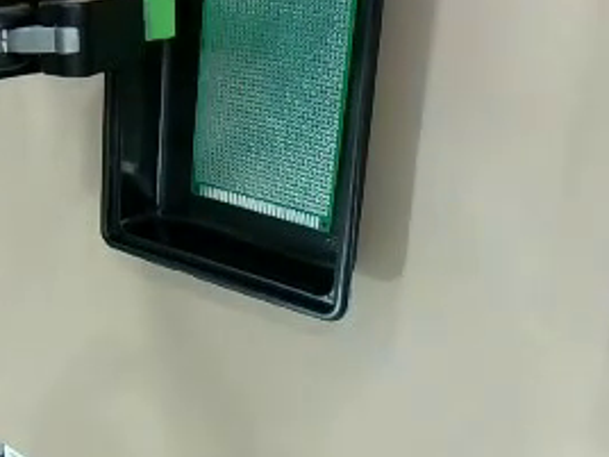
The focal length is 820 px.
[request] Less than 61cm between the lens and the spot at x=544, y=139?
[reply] Yep
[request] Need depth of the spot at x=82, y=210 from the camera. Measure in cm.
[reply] I'd estimate 44.2cm.
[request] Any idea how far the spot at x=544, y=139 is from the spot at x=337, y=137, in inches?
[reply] Roughly 3.5in in a straight line.
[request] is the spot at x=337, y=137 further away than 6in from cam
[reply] Yep
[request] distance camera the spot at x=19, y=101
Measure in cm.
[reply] The depth is 45.7cm.
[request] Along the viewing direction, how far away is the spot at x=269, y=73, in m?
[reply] The depth is 0.356m.
